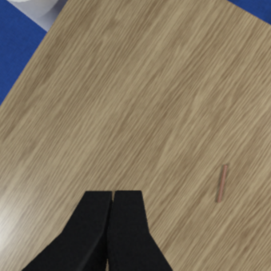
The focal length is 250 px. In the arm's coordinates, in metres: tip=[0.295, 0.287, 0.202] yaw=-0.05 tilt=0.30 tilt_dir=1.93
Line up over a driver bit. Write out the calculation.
Driver bit: pixel (222, 183)
Going straight down, the gripper lands at: (154, 152)
Offset right in the image ≈ 0.083 m
Offset up in the image ≈ -0.037 m
Image right, in the arm's axes = (cos(yaw), sin(yaw)) = (cos(-0.05), sin(-0.05)) = (0.999, -0.050)
Image up, in the arm's axes = (-sin(yaw), cos(yaw)) = (0.050, 0.999)
Move = offset right × image right + offset up × image up = 0.083 × (0.999, -0.050) + (-0.037) × (0.050, 0.999) = (0.081, -0.041) m
Target = tip + move = (0.295, 0.287) + (0.081, -0.041) = (0.376, 0.246) m
Distance to move = √(0.081² + (-0.041)²) = 0.091 m
Lined up before moving (within 0.02 m)? 0.091 ≥ 0.02, so no
